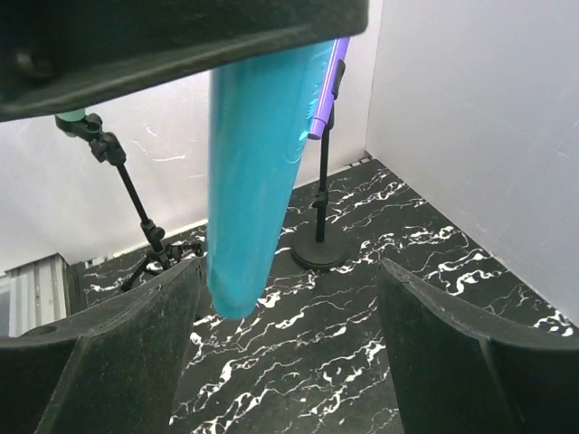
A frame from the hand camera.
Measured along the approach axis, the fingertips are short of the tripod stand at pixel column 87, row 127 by 274 mm.
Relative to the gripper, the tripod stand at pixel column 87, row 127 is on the left.
